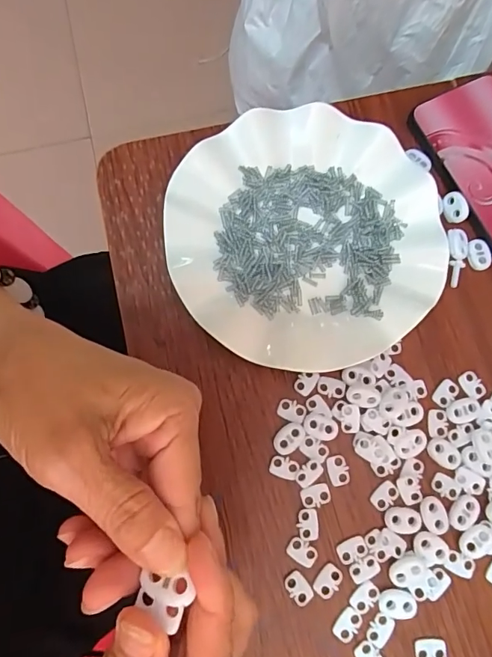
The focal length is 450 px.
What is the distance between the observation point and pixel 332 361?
0.285m

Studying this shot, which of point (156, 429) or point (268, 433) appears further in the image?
point (268, 433)

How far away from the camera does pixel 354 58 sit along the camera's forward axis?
1.922 feet

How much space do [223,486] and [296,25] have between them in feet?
2.034

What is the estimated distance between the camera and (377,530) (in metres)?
0.285

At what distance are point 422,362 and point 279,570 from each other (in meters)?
0.165

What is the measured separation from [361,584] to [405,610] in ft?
0.095

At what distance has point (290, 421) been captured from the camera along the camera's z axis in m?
0.297

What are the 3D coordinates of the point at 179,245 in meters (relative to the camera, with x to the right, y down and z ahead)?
(-0.045, -0.056, 0.301)

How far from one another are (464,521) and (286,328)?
167mm

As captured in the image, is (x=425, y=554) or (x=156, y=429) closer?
(x=156, y=429)

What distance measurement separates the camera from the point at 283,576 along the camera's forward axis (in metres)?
0.280

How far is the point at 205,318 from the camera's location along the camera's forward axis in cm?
28.7

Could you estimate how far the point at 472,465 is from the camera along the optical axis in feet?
0.953

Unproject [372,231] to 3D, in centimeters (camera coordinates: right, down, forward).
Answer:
(9.0, -6.9, 31.4)

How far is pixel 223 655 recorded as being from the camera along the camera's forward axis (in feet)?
0.533

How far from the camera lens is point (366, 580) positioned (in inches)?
10.99

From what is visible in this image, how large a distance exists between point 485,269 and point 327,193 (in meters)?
0.127

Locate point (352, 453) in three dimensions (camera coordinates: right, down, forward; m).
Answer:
(0.070, 0.082, 0.293)

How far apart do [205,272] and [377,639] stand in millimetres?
252

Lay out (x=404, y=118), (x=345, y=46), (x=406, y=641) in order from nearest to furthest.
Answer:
(x=406, y=641) → (x=404, y=118) → (x=345, y=46)

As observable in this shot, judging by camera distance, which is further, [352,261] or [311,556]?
[352,261]

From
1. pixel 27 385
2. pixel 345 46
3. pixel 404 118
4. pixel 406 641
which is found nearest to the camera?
pixel 27 385
